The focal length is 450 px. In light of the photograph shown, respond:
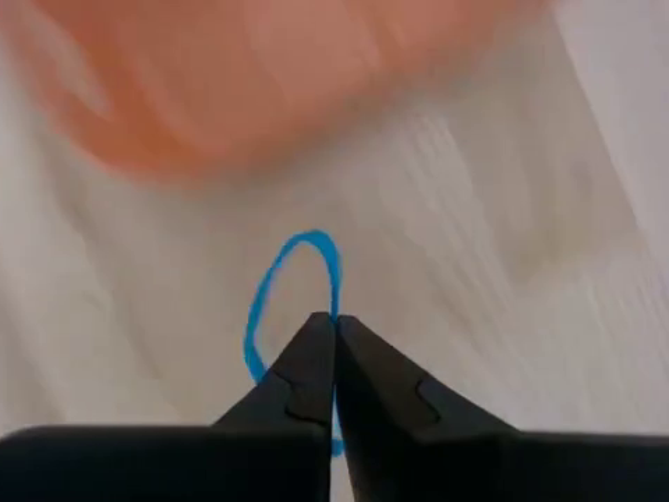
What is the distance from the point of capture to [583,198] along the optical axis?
0.17 metres

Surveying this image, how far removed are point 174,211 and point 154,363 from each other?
6.2cm

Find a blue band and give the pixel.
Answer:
(291, 301)

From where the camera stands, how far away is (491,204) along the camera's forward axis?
6.77 inches

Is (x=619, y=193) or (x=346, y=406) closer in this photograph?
(x=346, y=406)

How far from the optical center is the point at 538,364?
175mm

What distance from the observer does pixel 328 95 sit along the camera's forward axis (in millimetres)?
165

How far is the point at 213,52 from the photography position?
0.17 m

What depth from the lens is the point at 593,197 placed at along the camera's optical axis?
0.562 ft

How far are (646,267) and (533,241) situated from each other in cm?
4.1

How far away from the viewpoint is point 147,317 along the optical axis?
17.5 centimetres

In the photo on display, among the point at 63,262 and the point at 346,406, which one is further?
the point at 63,262

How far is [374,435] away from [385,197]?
11.1 cm

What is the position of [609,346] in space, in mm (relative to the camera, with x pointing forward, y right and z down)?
(175, 101, 35)

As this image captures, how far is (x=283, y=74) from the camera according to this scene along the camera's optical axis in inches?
6.50

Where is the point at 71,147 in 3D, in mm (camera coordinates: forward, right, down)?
(171, -105, -41)

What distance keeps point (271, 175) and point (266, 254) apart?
3.0 centimetres
